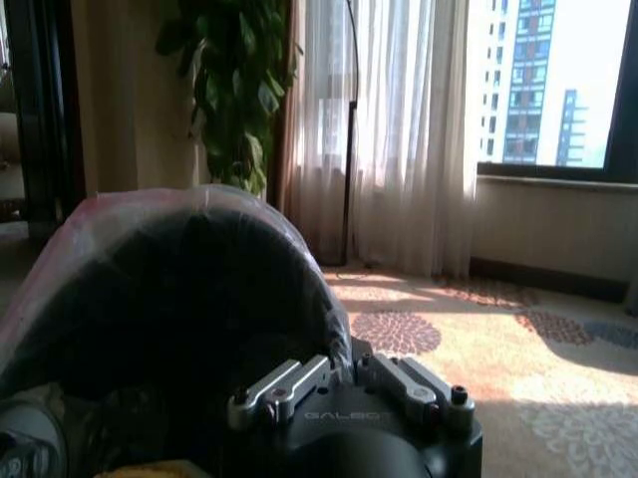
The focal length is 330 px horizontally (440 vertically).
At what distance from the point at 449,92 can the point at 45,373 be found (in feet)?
6.76

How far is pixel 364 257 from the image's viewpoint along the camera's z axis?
7.315 feet

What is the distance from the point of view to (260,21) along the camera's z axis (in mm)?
1705

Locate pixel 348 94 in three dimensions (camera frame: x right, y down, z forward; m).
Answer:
(0.182, -0.785, 2.229)

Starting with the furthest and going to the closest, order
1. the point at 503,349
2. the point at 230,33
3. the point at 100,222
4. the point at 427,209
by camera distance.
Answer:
the point at 427,209, the point at 230,33, the point at 503,349, the point at 100,222

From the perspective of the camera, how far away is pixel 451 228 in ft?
6.47

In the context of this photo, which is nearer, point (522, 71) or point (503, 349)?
point (503, 349)

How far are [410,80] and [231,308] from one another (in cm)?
204.5

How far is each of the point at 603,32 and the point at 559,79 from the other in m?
0.24

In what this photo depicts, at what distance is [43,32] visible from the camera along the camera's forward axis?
1.79 m

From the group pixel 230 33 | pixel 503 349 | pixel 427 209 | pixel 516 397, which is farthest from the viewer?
pixel 427 209

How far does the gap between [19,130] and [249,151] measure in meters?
1.81

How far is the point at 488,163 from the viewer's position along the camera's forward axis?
6.631 feet

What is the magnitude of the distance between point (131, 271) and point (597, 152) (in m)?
2.36

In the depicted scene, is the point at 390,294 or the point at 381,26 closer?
the point at 390,294

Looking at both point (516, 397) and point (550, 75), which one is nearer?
point (516, 397)

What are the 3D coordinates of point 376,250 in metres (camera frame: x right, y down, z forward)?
(0.368, 0.023, 2.195)

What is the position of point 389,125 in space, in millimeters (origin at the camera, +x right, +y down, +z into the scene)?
(438, -586, 2107)

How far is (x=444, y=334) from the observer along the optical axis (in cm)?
133.1

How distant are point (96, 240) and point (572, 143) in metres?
2.34

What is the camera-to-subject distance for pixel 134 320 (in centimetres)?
21.3

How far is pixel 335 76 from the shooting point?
2.25 metres

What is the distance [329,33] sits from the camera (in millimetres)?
2220
